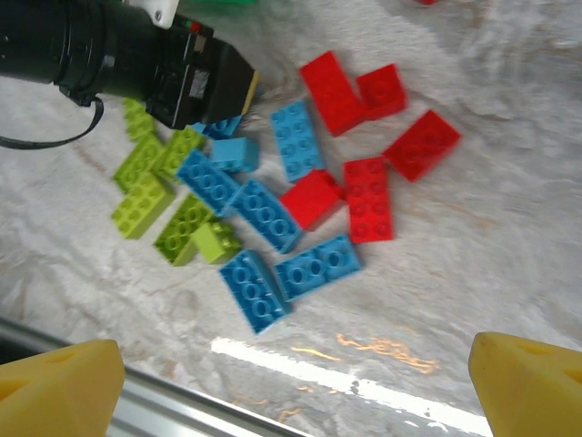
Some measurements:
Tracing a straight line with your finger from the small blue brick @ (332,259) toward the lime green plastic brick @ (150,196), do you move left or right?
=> left
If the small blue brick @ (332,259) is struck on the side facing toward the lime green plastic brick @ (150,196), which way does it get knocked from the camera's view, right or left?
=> right
